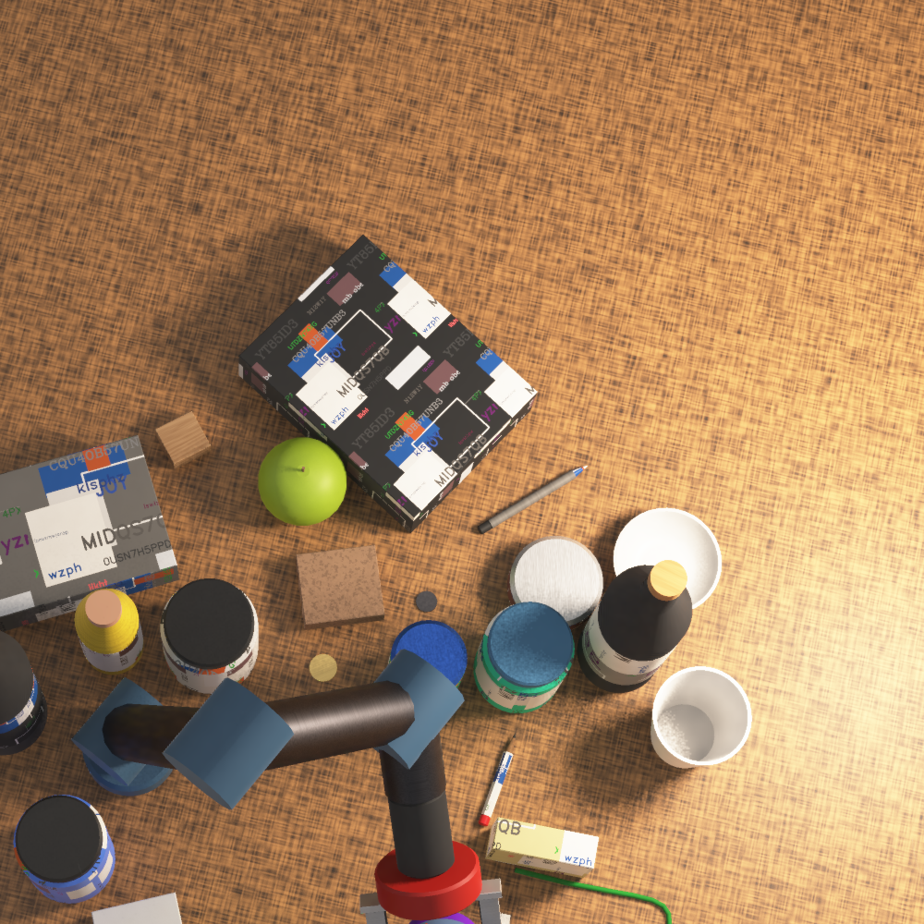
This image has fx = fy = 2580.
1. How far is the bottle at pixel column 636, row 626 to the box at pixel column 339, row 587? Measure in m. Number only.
0.31
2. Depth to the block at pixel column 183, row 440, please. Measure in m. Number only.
2.35
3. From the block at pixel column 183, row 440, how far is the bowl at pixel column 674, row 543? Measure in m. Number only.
0.46
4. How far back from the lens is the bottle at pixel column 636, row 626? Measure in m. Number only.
2.14
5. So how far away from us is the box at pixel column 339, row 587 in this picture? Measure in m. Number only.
2.32
